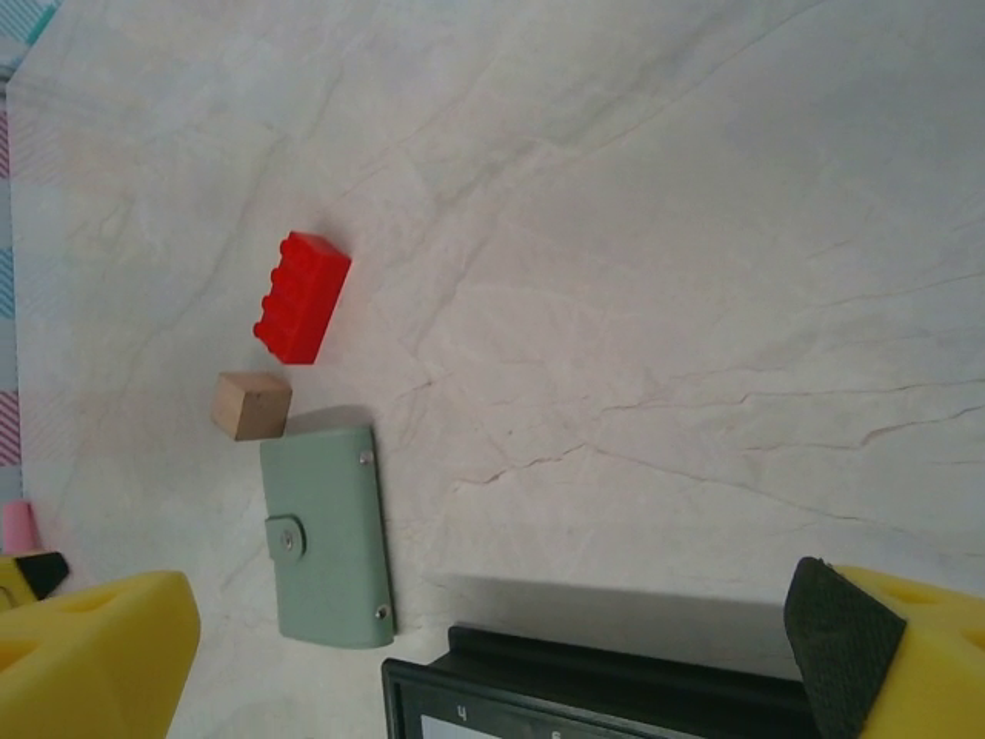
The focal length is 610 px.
The gripper needs to line up with the red block; what side-to-side move does that take? (in inches) A rough figure will do. Spell it out.
Answer: Left by four inches
gripper has to go right for the green cover seen at (327, 547)? Return a boolean.
Answer: False
Quick one: depth of the green cover seen at (327, 547)? (in inches) A rough figure will do. Spell it out.
Answer: Twelve inches
What's the along-axis gap between the gripper tips and the red block? (in inches) A rough figure will do. Spell it out.
Answer: Nine inches
